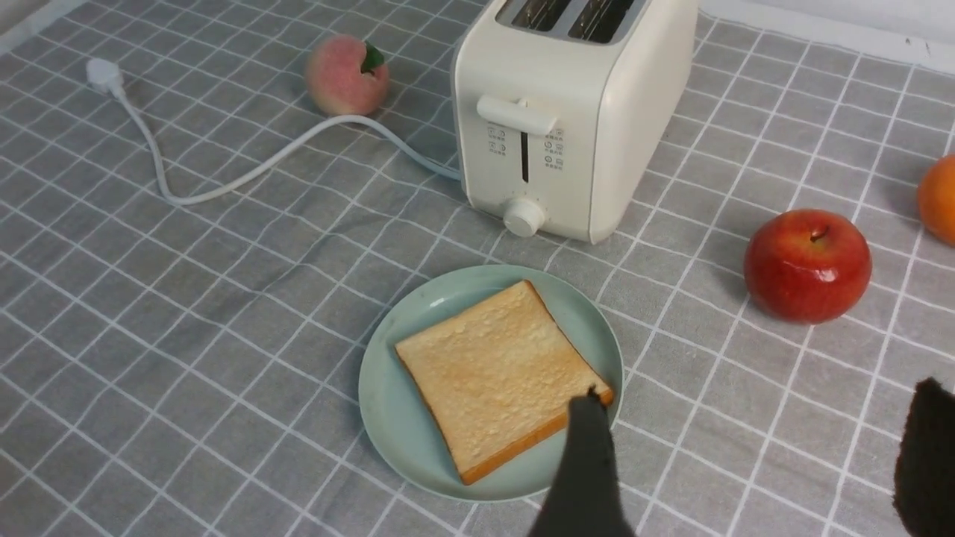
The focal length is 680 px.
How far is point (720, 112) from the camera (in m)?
0.638
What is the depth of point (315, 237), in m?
0.591
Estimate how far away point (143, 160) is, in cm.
67.5
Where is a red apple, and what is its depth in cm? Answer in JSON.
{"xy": [807, 262], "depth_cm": 44.7}
